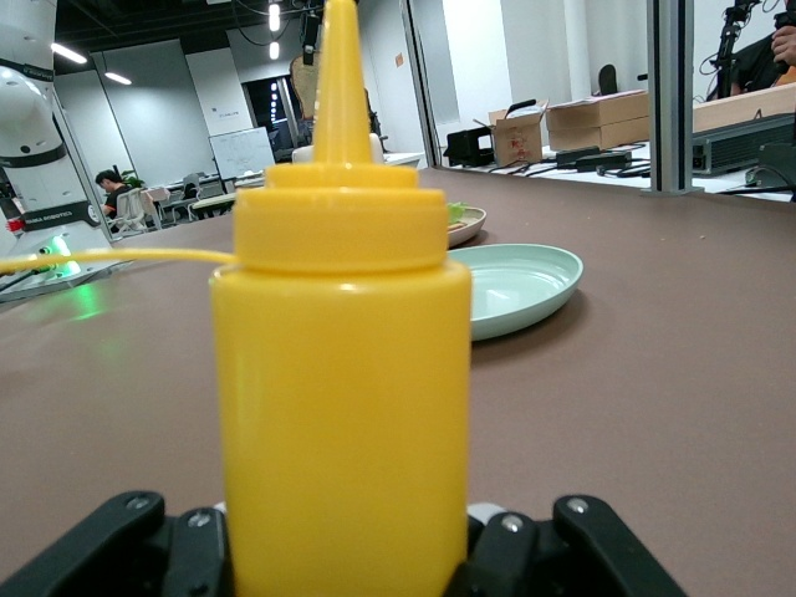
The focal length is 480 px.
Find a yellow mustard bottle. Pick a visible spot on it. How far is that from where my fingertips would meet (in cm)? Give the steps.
Where the fingertips would meet: pixel (369, 475), depth ≈ 16.4 cm
Yellow mustard bottle: pixel (341, 311), depth ≈ 7.5 cm
Forward = object depth - fingertip depth = 7.5 - 16.4 = -8.9 cm
Right of the fingertips ≈ 0.2 cm
Down from the fingertips ≈ -5.8 cm
Straight-line distance = √(forward² + right² + down²) = √((-8.9)² + 0.2² + (-5.8)²) = 10.6 cm
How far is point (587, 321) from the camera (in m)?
0.355
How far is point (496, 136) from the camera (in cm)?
146.0
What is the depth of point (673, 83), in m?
0.622
